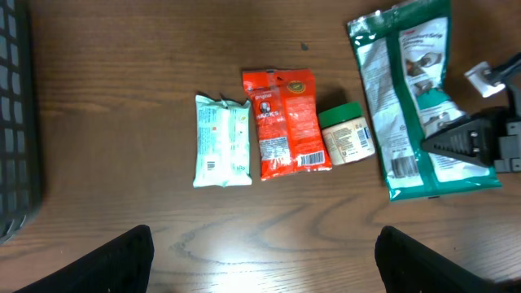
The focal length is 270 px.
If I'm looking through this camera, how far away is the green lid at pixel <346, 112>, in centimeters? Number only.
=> 37.4
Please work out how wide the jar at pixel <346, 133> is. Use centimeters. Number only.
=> 6.3
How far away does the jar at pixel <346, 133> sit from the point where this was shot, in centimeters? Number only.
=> 37.3
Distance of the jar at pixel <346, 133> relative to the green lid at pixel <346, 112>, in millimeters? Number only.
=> 30
